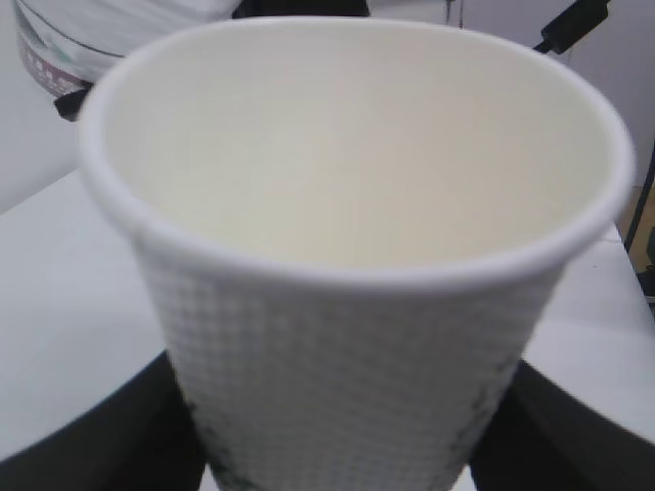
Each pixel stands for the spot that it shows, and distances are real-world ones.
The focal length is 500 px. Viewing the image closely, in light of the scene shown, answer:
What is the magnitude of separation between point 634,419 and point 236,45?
0.301 m

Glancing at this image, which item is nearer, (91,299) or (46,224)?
(91,299)

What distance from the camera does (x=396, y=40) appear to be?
0.341 ft

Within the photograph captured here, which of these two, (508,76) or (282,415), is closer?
(282,415)

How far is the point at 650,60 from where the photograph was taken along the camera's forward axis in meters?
1.019

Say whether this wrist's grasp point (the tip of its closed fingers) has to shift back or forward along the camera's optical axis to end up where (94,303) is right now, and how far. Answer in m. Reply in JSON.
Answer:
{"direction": "forward", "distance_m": 0.265}

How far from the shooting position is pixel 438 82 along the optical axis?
104mm

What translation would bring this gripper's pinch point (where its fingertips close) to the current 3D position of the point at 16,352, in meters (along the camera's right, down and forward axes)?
(-0.212, 0.052, 0.222)

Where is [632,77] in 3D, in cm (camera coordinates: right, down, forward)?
(63.3, -31.4, 105.3)

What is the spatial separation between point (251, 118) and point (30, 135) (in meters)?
0.568

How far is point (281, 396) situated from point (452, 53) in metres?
0.072

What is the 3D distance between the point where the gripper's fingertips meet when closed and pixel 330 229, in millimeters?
32

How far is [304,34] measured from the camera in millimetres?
103

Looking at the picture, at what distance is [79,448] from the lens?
0.071 meters

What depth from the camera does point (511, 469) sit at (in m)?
0.087

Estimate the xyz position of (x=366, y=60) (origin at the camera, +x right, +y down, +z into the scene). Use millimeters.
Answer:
(8, -36, 107)

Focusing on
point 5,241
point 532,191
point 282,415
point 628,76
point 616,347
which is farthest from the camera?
point 628,76

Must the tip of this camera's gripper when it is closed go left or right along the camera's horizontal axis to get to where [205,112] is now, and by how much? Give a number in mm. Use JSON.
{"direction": "left", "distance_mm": 26}

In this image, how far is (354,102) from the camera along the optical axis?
0.111 meters

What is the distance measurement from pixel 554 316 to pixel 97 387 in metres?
0.308

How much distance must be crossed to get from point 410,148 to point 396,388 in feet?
0.202

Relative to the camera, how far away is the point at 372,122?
0.113 metres

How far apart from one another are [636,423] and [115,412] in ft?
0.974

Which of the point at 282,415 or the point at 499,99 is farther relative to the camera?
the point at 499,99

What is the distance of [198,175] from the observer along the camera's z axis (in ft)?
0.330

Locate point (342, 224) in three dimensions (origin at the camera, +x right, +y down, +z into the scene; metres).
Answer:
(0.004, -0.001, 0.125)

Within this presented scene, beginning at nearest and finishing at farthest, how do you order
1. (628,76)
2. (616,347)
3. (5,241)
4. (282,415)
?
(282,415) → (616,347) → (5,241) → (628,76)
